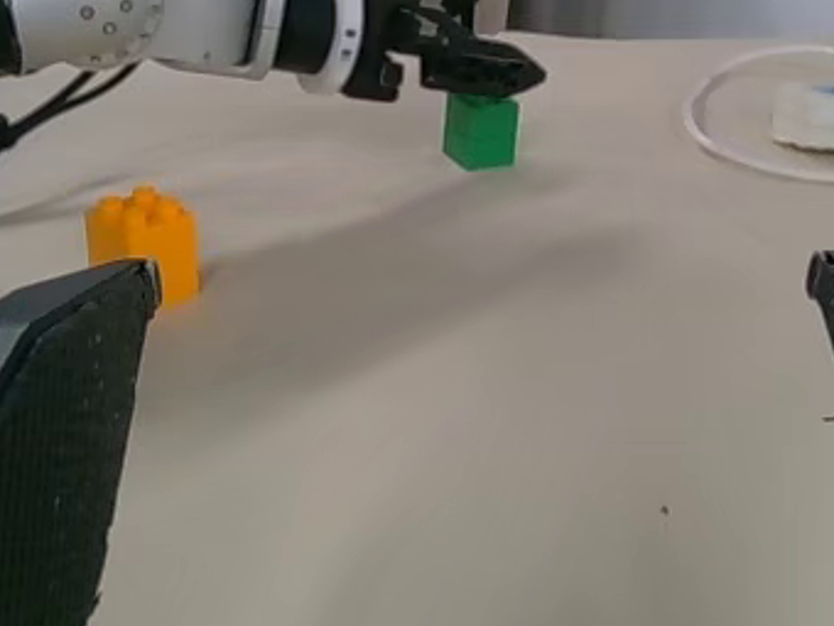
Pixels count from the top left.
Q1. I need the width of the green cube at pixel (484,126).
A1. ~4 cm.

